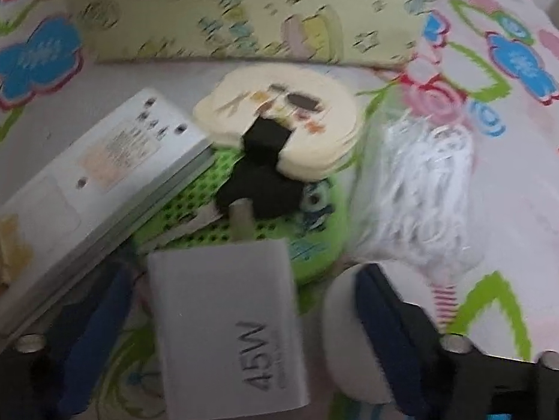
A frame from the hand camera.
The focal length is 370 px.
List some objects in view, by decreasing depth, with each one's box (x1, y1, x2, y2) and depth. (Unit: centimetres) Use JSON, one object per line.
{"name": "cream cartoon coaster", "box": [194, 64, 362, 181], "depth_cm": 16.3}
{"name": "black plastic clip", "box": [215, 117, 305, 219], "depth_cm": 15.1}

